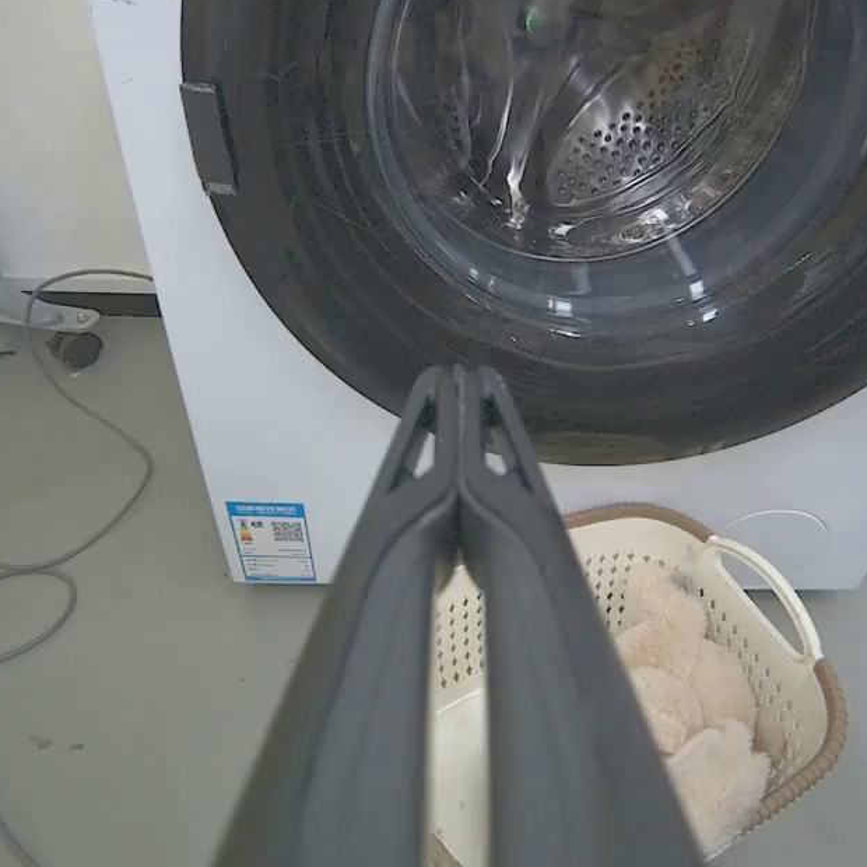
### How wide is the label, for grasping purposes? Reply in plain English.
The physical width of the label comes out to 71 mm.

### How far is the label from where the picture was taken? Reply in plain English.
From the lens, the label is about 636 mm away.

